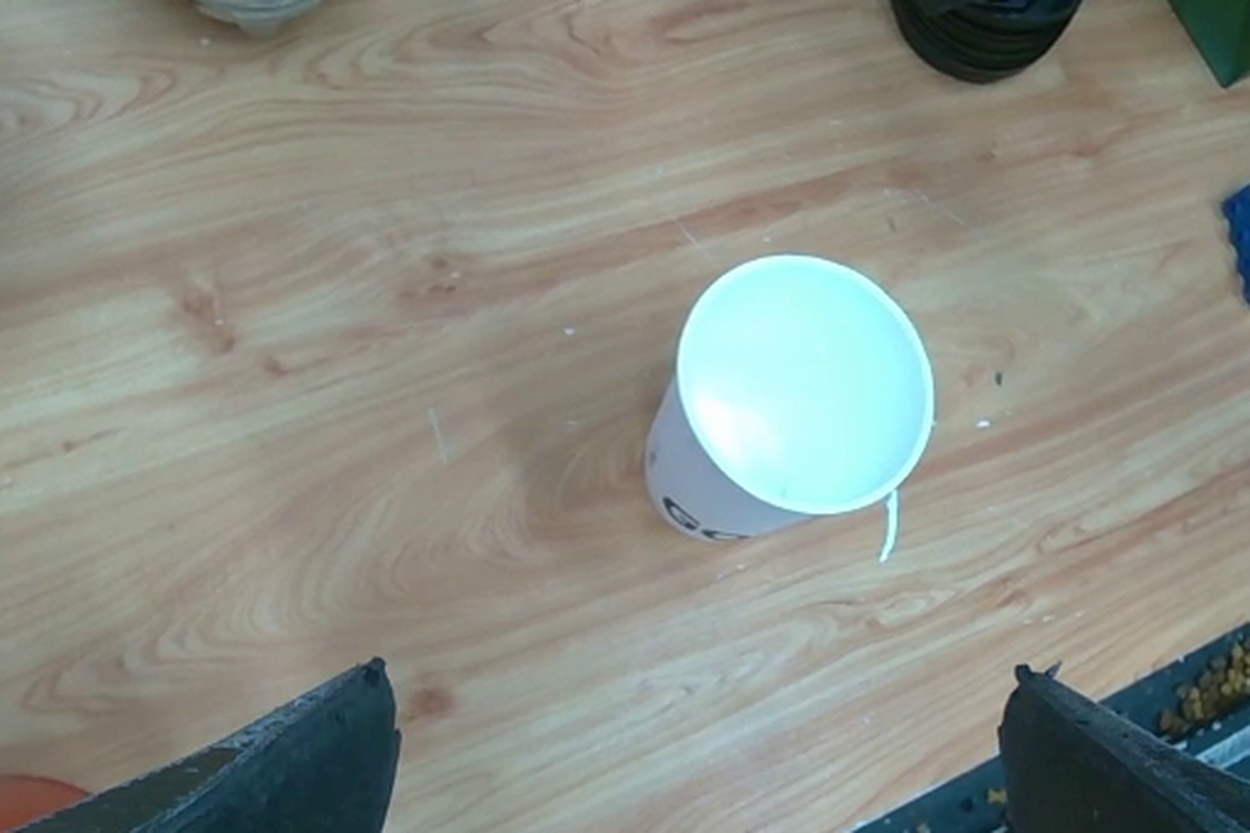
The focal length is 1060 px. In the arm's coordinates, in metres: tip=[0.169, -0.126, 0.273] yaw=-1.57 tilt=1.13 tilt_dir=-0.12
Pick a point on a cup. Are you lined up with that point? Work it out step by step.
Cup: pixel (785, 439)
Going straight down, the gripper lands at: (514, 761)
Error right in the picture: about 0.071 m
Error up in the picture: about 0.100 m
Picture right, in the arm's axes = (cos(yaw), sin(yaw)) = (cos(-1.57), sin(-1.57)) = (0.001, -1.000)
Picture up, in the arm's axes = (-sin(yaw), cos(yaw)) = (1.000, 0.001)
Move = error right * picture right + error up * picture up = 0.071 * (0.001, -1.000) + 0.100 * (1.000, 0.001) = (0.100, -0.071) m
Goal = tip + move = (0.169, -0.126) + (0.100, -0.071) = (0.269, -0.197) m
Distance to move = sqrt(0.100^2 + (-0.071)^2) = 0.123 m
Lined up (within 0.02 m)? 0.123 >= 0.02, so no
